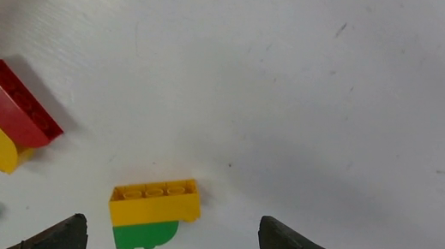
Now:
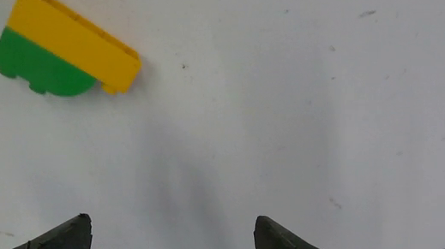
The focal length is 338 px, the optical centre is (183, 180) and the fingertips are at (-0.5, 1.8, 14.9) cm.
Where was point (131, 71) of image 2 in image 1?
[195, 201]
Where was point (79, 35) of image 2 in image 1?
[151, 204]
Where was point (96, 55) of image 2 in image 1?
[168, 208]
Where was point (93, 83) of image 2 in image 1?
[177, 224]
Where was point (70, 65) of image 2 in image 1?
[158, 223]
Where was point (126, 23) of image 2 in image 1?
[175, 168]
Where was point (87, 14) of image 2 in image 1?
[149, 180]
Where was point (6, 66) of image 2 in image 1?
[125, 246]
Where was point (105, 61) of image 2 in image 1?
[175, 207]
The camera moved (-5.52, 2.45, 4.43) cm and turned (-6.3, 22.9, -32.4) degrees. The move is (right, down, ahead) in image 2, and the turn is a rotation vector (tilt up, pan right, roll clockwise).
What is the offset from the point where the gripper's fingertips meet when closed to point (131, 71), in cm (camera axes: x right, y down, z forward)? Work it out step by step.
In image 1: (195, 201)
Lens distortion: small
With the camera's turn undone = (195, 201) rotated by (6.3, -22.9, 32.4) degrees = (58, 129)
Disparity in x = 58 - 131 = -73 px
Pixels from centre = 58 - 183 = -125 px
Depth = (focal length * move right - pixels from centre * move ahead) / disparity = (338 * (-5.52) - (-125) * 4.43) / (-73) = (-1865.76 - (-553.75)) / (-73) = -1312.01 / (-73) = 18.0 cm
Right of the camera = (x - centre x) * depth / focal length = (131 - 183) * 18.0 / 338 = -2.8 cm
Down from the camera = (y - centre y) * depth / focal length = (71 - 180) * 18.0 / 338 = -5.8 cm
Offset = (right, down, depth) - fingertips = (-2.8, -5.8, 18.0) - (-0.5, 1.8, 14.9) = (-2.3, -7.6, 3.1) cm
If I closed now, would that point be between the fingertips? no
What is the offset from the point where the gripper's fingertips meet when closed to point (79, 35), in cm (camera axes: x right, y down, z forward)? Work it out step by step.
In image 1: (151, 204)
Lens distortion: small
With the camera's turn undone = (151, 204) rotated by (6.3, -22.9, 32.4) degrees = (10, 104)
Disparity in x = 10 - 79 = -69 px
Pixels from centre = 10 - 183 = -173 px
Depth = (focal length * move right - pixels from centre * move ahead) / disparity = (338 * (-5.52) - (-173) * 4.43) / (-69) = (-1865.76 - (-766.39)) / (-69) = -1099.37 / (-69) = 15.9 cm
Right of the camera = (x - centre x) * depth / focal length = (79 - 183) * 15.9 / 338 = -4.9 cm
Down from the camera = (y - centre y) * depth / focal length = (35 - 180) * 15.9 / 338 = -6.8 cm
Offset = (right, down, depth) - fingertips = (-4.9, -6.8, 15.9) - (-0.5, 1.8, 14.9) = (-4.4, -8.6, 1.0) cm
If I closed now, would that point be between the fingertips? no
